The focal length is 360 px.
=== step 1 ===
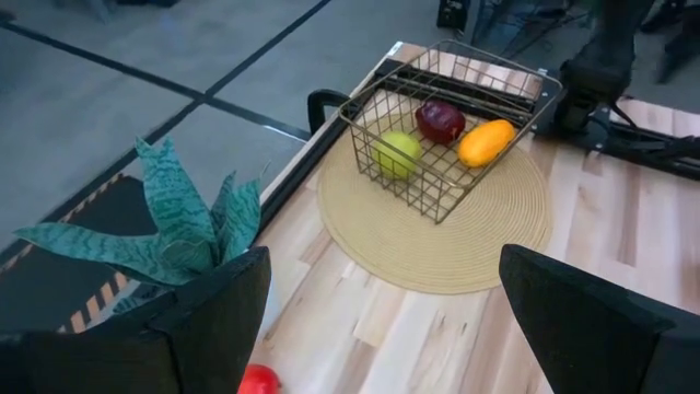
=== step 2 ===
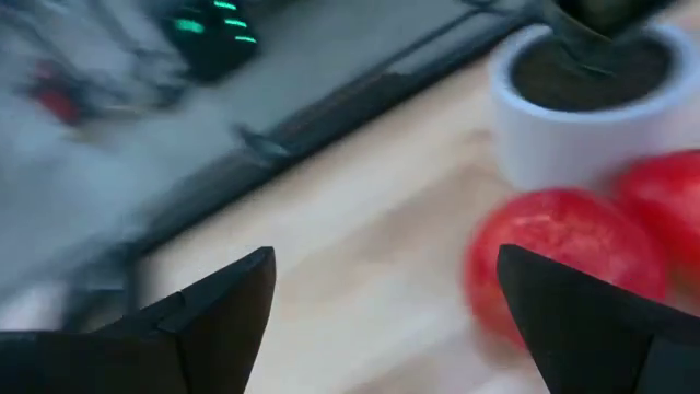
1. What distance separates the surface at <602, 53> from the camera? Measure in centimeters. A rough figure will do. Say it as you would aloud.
Seventeen centimetres.
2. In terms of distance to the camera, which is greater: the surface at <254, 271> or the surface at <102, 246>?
The surface at <102, 246>.
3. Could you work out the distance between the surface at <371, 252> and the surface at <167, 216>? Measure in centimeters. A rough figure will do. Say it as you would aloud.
Twenty-one centimetres.
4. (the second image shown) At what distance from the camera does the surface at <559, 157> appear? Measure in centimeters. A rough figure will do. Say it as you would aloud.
Nineteen centimetres.
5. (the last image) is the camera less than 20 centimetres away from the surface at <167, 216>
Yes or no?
No.
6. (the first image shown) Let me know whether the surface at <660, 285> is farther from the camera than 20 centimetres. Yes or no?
Yes.
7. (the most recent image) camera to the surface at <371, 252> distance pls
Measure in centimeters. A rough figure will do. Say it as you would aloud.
Twenty-five centimetres.
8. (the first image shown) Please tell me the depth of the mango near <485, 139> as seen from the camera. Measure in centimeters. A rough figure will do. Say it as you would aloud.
Fifty-seven centimetres.
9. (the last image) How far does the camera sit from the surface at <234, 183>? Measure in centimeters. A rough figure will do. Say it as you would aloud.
Thirty-three centimetres.
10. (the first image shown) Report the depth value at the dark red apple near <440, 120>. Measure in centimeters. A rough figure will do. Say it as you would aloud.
Fifty-nine centimetres.
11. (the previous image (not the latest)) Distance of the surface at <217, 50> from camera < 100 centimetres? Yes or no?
No.
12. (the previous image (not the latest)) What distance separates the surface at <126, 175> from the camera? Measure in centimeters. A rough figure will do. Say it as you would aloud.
One hundred seventy-five centimetres.
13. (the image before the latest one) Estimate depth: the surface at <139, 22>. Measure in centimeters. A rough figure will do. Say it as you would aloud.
Two hundred ninety-one centimetres.
